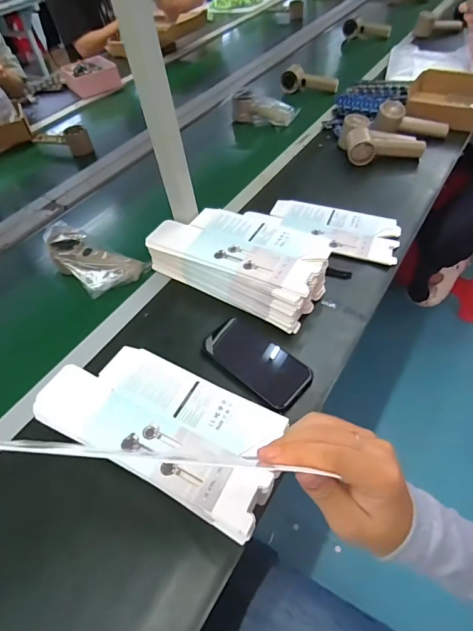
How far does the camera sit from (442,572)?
26.4 cm

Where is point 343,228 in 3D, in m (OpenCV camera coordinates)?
(0.186, -0.152, 0.680)

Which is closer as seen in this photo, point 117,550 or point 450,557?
point 450,557

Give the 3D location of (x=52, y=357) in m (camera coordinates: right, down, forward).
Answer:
(-0.299, 0.068, 0.636)

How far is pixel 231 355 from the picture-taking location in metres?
0.534

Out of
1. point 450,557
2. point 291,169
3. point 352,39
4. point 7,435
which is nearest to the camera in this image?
point 450,557

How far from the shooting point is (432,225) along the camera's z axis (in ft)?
3.538

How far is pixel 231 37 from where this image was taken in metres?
2.075

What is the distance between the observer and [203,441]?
0.396m

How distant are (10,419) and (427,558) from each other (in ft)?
1.533

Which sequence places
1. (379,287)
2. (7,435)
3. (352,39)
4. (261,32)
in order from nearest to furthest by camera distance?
(7,435) → (379,287) → (352,39) → (261,32)

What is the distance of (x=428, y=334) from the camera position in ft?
4.573

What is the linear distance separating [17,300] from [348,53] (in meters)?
1.486

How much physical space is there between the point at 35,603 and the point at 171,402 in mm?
220

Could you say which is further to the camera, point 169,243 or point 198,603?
point 169,243

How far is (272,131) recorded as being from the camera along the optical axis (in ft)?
3.215

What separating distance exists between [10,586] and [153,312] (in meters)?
0.357

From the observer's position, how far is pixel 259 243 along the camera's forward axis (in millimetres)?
585

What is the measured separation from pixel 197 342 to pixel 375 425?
3.366 feet

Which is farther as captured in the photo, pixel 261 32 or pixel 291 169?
pixel 261 32

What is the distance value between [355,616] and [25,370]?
565 mm

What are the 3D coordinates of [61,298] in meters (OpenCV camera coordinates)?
(-0.313, -0.030, 0.695)

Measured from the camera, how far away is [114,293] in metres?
0.649
